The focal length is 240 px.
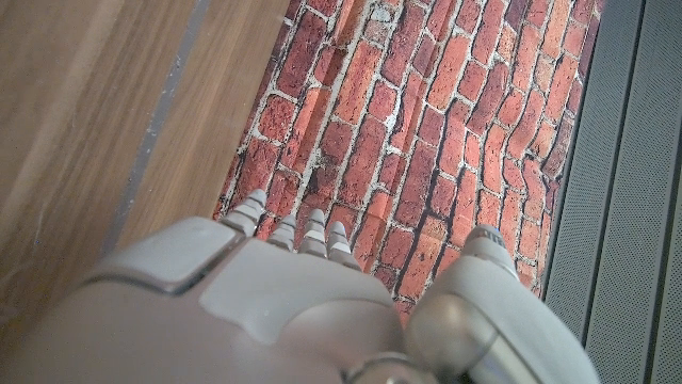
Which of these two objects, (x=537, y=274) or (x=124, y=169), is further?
(x=537, y=274)

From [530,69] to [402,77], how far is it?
0.379 metres

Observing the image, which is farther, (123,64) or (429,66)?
(429,66)

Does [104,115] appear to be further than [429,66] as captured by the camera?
No

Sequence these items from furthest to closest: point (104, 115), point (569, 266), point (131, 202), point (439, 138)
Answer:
1. point (569, 266)
2. point (439, 138)
3. point (131, 202)
4. point (104, 115)

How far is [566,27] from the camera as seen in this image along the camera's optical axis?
0.670m

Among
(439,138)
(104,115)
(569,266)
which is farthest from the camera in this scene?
(569,266)

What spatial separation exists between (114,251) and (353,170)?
0.389 m

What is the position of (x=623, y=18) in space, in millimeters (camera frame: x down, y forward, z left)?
(-875, 1239, -1449)

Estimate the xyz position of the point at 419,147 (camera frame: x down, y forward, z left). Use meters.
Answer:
(-0.114, 0.551, -0.172)

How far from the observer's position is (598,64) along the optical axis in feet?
4.200

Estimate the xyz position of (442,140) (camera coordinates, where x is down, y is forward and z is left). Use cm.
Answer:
(-13.4, 57.0, -23.4)

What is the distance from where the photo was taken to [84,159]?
158 millimetres

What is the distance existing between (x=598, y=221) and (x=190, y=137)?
62.24 inches

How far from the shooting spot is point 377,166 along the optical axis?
526mm

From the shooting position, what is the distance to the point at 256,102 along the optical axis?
476 mm

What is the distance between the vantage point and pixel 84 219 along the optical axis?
173 millimetres

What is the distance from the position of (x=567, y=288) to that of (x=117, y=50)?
1.598 metres

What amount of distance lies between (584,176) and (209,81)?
1.640 m

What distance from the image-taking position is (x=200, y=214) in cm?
38.9

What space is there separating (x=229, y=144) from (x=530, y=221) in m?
0.715

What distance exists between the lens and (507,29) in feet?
2.052

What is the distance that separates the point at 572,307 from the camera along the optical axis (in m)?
1.076
